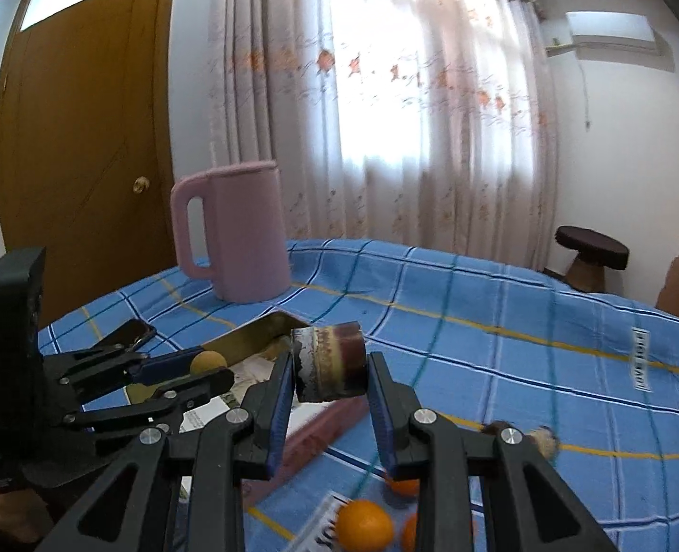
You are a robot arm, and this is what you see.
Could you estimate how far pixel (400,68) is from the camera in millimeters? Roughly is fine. roughly 1051 millimetres
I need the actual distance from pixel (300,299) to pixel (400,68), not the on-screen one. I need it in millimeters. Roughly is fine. roughly 1186 millimetres
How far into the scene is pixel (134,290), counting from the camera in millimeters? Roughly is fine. roughly 426 millimetres
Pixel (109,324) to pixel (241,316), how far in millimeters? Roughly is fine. roughly 229 millimetres
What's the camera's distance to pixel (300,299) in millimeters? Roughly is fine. roughly 453 millimetres
